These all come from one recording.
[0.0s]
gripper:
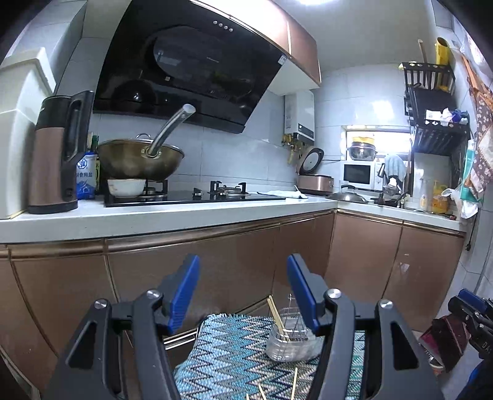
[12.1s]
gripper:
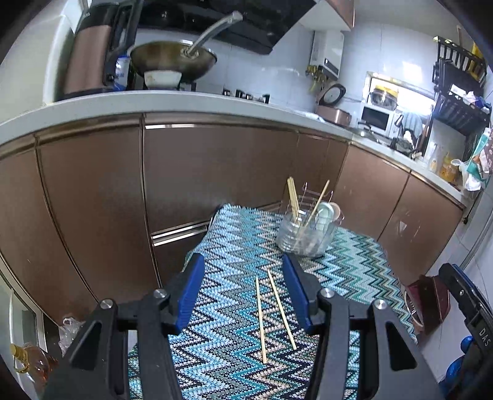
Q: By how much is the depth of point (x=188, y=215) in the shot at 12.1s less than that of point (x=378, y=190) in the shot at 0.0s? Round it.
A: 71 cm
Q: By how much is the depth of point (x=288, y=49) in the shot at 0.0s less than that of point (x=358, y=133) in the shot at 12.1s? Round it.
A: 20 cm
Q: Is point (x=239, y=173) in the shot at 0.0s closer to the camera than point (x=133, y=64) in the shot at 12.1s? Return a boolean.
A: False
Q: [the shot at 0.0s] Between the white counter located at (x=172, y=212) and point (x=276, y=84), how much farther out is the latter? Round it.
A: 82 cm
